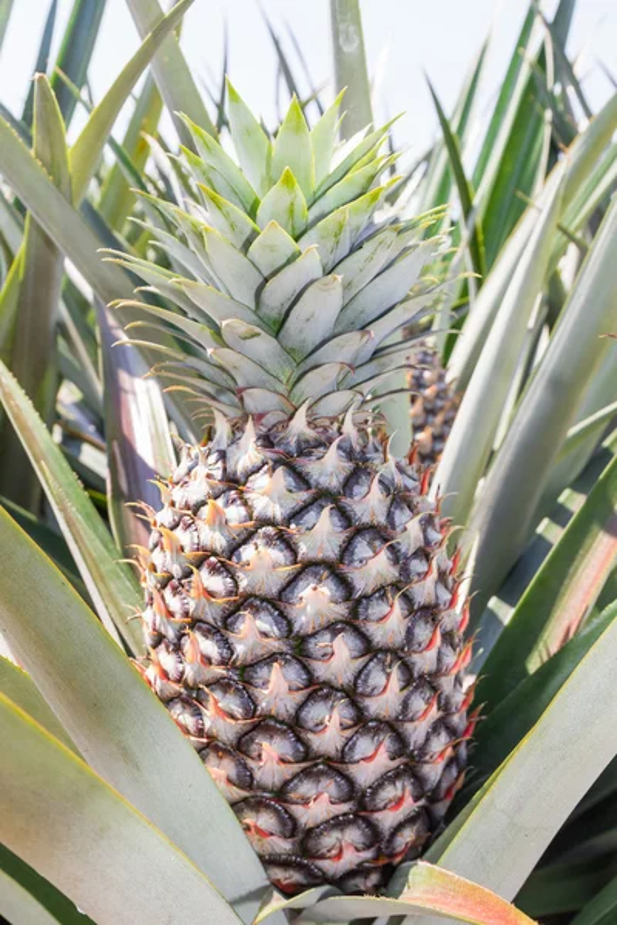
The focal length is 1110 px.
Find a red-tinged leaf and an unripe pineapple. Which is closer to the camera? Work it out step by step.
Red-tinged leaf: pixel (426, 901), depth ≈ 35.3 cm
Unripe pineapple: pixel (301, 515), depth ≈ 42.5 cm
Compare the depths: 35.3 < 42.5
Closer to the camera: red-tinged leaf
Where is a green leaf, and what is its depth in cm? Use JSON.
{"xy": [497, 367], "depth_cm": 54.6}
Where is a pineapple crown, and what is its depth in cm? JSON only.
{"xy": [284, 272], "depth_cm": 42.2}
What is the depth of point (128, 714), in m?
0.36
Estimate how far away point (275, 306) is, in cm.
43.8
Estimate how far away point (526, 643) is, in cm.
49.8
